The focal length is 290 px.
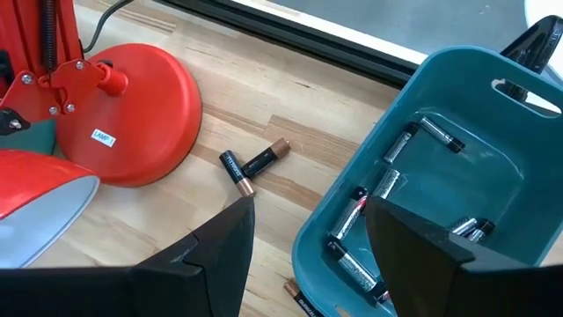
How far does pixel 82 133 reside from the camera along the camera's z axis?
0.278 metres

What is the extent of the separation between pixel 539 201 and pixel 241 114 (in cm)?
27.1

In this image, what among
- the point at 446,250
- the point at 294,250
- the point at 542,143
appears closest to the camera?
the point at 446,250

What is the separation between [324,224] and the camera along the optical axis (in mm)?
254

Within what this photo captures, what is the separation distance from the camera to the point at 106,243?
0.285 meters

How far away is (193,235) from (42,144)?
299 mm

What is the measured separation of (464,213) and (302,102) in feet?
0.593

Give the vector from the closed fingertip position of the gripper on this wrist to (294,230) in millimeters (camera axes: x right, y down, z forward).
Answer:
(-2, 48, 158)

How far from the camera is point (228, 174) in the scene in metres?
0.284

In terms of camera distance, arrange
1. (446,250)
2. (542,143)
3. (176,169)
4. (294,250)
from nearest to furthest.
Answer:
(446,250) → (294,250) → (542,143) → (176,169)

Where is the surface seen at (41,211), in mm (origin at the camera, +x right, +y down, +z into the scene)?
(-174, 37, 202)

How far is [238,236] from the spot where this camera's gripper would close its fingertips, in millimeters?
36

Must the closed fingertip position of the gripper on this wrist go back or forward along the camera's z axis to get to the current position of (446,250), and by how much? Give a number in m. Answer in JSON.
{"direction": "back", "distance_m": 0.046}

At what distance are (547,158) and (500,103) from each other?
0.059 meters

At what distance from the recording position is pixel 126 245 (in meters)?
0.282

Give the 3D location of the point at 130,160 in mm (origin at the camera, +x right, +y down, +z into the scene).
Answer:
(-146, 1, 268)

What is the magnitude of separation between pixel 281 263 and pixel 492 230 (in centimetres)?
18.7

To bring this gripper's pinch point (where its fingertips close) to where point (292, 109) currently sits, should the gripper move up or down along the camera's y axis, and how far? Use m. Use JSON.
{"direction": "up", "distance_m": 0.069}

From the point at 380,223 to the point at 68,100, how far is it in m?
0.265

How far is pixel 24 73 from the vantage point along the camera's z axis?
19.7cm

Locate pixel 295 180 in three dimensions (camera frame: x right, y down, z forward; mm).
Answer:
(9, 21, 276)

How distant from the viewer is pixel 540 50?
0.742ft

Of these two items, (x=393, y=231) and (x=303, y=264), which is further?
(x=303, y=264)

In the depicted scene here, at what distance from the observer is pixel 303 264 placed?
0.201 m

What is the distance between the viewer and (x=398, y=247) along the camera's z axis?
81 mm

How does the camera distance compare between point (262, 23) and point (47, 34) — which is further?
point (262, 23)

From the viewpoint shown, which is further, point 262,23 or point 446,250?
point 262,23
